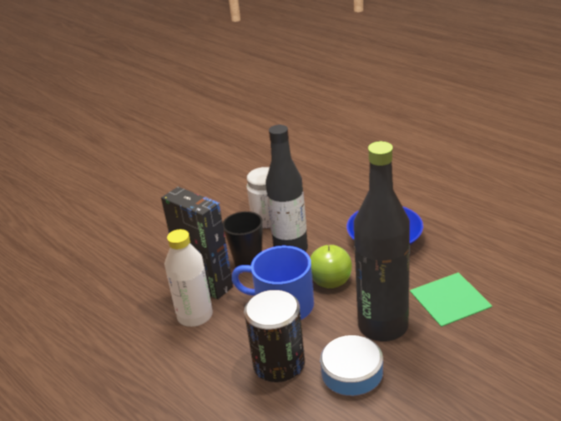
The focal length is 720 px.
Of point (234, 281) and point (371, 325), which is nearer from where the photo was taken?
point (371, 325)

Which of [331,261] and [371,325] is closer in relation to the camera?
[371,325]

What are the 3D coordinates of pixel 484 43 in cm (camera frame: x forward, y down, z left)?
(190.7, -45.2, -55.1)

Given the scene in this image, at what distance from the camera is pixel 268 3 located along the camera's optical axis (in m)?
2.323

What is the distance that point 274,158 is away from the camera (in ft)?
3.688

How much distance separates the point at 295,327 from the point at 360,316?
5.18 inches

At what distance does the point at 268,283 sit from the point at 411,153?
21.94 inches

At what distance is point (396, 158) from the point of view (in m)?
1.452

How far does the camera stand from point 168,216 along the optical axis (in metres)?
1.113

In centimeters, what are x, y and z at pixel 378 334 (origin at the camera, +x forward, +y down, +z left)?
(102.5, 17.9, -14.1)

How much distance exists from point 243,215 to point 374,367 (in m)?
0.371

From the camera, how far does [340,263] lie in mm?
1103

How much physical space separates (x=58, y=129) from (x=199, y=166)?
0.416 metres

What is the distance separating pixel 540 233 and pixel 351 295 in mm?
355

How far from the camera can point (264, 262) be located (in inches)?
43.76

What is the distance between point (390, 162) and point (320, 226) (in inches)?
15.82

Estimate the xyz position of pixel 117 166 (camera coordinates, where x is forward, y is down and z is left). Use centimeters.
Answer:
(152.7, -9.2, 34.3)

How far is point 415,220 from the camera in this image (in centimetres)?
122.3

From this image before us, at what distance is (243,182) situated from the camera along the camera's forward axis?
4.687ft

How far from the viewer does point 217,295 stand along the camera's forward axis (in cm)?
113.7
